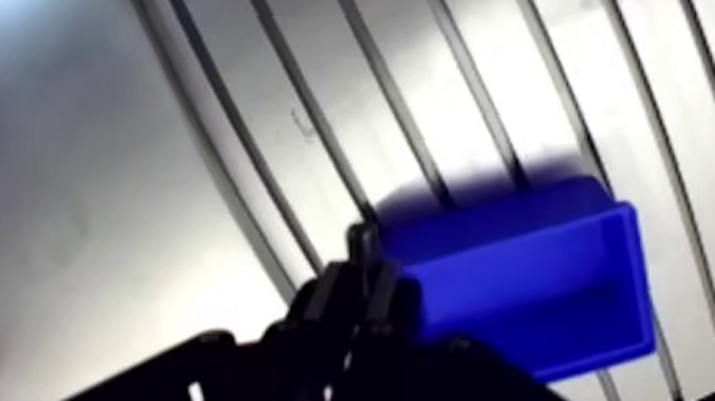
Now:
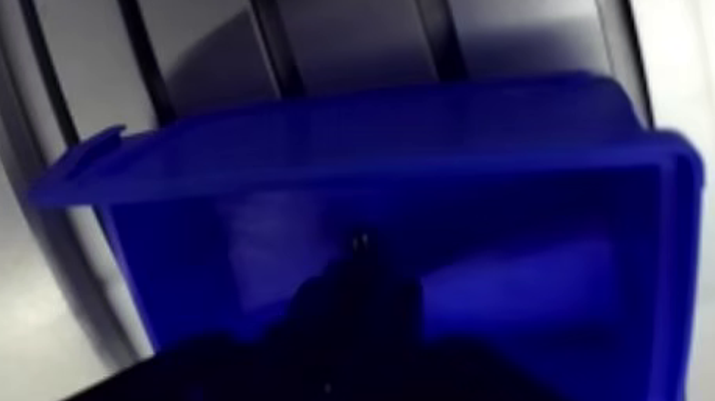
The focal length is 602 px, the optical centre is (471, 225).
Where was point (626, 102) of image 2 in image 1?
[600, 187]
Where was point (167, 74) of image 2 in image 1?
[374, 204]
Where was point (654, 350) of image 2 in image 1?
[635, 279]
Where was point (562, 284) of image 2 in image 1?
[586, 272]
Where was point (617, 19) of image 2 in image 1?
[589, 149]
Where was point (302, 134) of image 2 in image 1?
[487, 227]
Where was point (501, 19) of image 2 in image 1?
[542, 160]
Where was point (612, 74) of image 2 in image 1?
[591, 173]
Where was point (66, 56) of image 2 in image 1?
[302, 204]
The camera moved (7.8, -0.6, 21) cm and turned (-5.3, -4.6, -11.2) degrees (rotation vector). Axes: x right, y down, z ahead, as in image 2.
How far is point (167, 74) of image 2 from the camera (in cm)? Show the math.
Match in image 1: (374, 204)
Lens distortion: too large to triangulate
Depth ≈ 17.8 cm
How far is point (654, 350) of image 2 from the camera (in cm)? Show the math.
Match in image 1: (635, 279)
Lens distortion: too large to triangulate
Depth ≈ 12.3 cm
